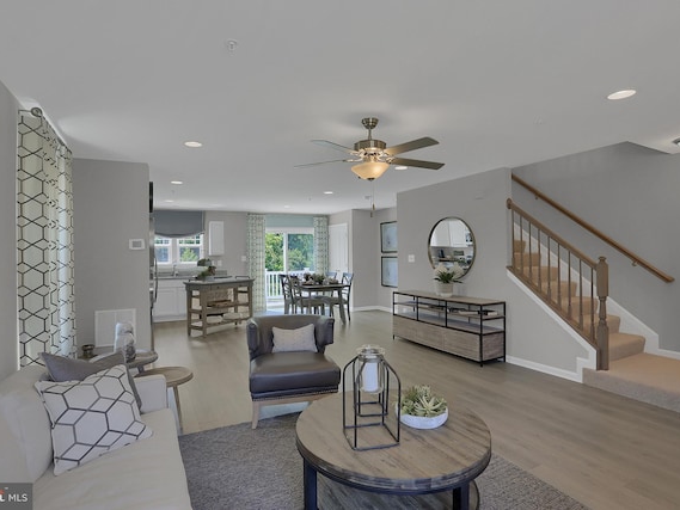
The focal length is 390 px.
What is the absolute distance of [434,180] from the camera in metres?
5.73

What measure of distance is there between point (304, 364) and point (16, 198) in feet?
7.48

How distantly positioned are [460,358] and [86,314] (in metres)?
4.45

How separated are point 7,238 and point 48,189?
0.62 metres

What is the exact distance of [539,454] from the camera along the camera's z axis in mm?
2627

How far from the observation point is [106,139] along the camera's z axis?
3487mm

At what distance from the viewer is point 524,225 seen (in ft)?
18.3

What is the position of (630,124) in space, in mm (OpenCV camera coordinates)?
(2409, -1081, 3281)

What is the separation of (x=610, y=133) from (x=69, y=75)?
415 centimetres

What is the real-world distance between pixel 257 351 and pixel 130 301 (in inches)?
77.6

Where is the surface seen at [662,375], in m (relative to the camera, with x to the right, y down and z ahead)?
(3.06, 1.15, 3.75)

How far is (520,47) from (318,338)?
2.66 m

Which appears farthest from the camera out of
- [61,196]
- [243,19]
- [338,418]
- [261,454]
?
[61,196]

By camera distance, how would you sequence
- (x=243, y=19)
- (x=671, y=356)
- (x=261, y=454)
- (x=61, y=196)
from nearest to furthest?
(x=243, y=19) → (x=261, y=454) → (x=61, y=196) → (x=671, y=356)

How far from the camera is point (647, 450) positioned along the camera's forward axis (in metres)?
2.67

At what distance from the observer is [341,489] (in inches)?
88.4

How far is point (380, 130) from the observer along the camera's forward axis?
3315 millimetres

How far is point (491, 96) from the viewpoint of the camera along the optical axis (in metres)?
2.64

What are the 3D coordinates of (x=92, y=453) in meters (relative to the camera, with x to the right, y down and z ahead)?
(-1.14, 0.91, 1.76)

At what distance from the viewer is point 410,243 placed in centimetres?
658

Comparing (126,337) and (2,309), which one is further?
(126,337)

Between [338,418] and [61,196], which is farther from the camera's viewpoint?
[61,196]

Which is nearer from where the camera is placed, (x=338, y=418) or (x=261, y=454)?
(x=338, y=418)
